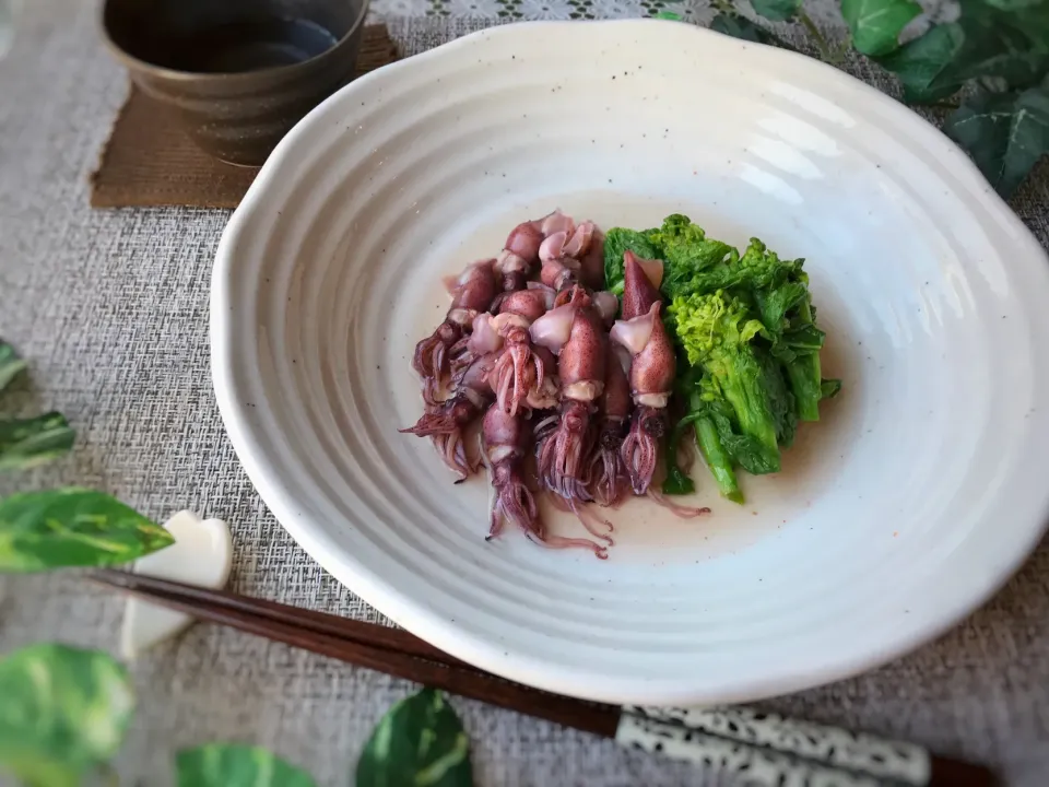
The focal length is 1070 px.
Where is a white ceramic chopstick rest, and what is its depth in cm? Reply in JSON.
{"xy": [181, 566], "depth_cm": 27.5}
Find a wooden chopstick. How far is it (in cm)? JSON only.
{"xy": [364, 647], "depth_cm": 26.4}
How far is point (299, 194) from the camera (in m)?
0.313
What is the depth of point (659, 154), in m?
0.359
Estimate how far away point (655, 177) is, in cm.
35.8
